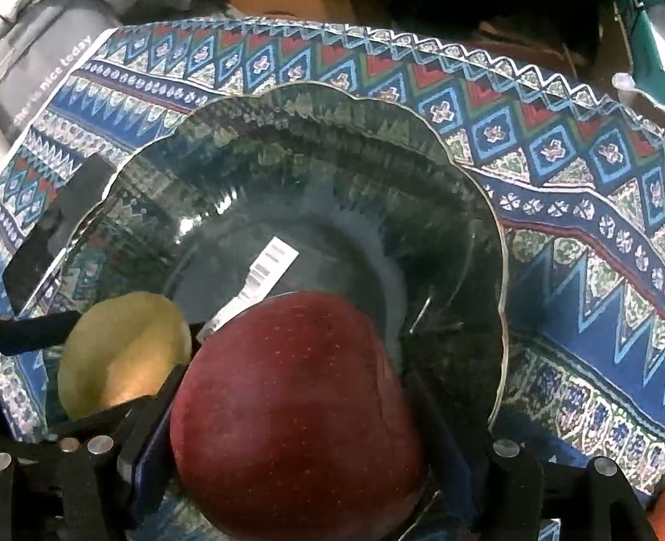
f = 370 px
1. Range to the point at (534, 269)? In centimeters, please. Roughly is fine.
About 15 centimeters.
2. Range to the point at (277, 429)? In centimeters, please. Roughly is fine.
About 7 centimeters.
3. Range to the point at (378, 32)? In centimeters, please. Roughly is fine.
About 23 centimeters.
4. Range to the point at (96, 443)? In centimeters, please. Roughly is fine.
About 7 centimeters.
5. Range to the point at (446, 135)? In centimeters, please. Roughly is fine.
About 20 centimeters.
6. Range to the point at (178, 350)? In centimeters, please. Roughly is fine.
About 16 centimeters.
